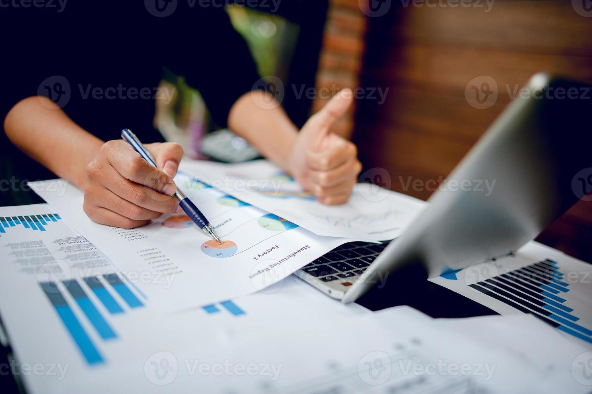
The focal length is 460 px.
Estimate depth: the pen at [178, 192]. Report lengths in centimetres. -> 43.2
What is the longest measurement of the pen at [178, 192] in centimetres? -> 13.7
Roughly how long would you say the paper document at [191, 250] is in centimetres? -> 27.3
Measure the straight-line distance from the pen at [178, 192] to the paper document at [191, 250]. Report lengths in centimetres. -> 7.0
